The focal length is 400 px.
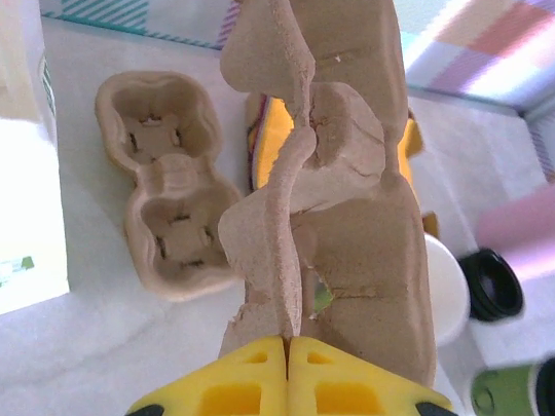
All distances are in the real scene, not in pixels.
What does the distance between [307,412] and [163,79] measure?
1.226ft

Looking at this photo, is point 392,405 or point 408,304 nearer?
point 392,405

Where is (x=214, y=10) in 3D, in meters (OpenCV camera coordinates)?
(-0.074, -0.230, 0.469)

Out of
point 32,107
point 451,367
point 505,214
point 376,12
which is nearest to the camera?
point 32,107

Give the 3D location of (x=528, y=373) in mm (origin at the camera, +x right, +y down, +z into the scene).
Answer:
(245, 161, 385)

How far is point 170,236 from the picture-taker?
37.4cm

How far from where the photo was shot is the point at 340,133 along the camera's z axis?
0.13 metres

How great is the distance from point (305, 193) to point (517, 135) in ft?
2.30

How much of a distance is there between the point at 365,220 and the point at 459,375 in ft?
1.33

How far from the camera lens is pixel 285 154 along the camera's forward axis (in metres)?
0.10

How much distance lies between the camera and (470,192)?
23.18 inches

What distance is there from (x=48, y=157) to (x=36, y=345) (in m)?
0.25

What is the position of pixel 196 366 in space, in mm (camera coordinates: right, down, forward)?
(-72, 142, 362)

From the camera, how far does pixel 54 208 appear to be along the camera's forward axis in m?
0.18

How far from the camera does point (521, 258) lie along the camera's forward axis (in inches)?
20.01

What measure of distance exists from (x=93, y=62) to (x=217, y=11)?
0.15 m

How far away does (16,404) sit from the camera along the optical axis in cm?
30.4

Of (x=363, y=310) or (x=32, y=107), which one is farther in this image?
(x=363, y=310)

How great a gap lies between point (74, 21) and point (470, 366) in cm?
61.3

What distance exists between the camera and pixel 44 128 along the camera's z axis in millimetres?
129

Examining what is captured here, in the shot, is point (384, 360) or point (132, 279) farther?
point (132, 279)

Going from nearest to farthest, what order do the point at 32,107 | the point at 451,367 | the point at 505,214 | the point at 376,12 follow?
the point at 32,107 → the point at 376,12 → the point at 451,367 → the point at 505,214

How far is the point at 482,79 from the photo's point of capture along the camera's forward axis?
0.66 metres
